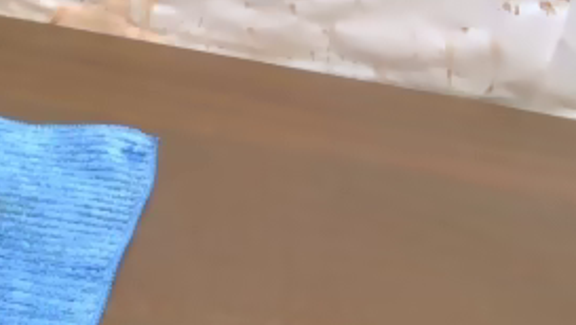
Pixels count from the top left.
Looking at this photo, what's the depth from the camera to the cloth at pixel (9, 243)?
About 34.2cm from the camera.

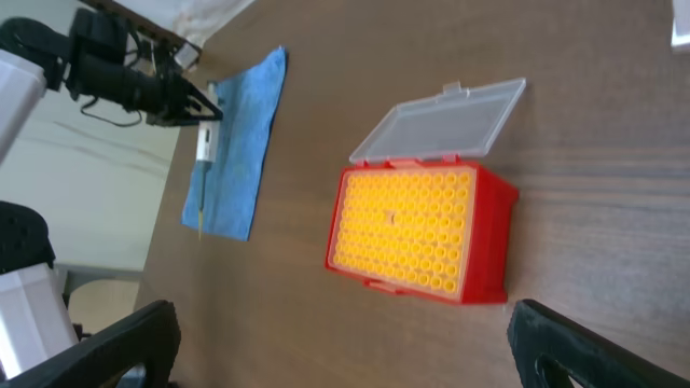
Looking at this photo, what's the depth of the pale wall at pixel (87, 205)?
About 138.7cm from the camera.

